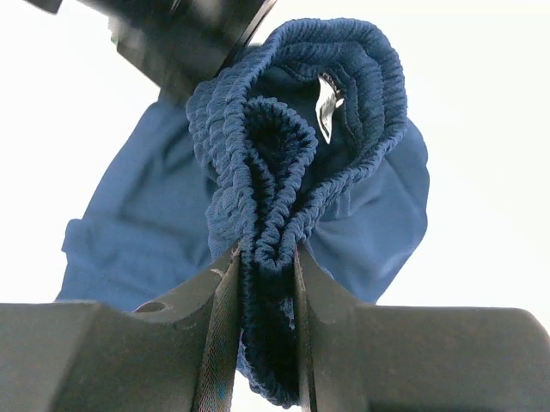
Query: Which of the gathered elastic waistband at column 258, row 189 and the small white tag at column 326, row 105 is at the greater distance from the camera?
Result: small white tag
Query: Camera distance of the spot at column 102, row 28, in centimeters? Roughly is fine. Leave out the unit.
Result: 29
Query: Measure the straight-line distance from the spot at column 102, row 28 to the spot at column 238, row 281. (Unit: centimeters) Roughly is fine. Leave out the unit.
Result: 28
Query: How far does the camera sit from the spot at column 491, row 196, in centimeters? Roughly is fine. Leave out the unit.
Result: 33
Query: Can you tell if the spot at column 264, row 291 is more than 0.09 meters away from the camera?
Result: Yes.
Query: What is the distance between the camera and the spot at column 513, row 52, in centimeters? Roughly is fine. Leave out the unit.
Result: 32
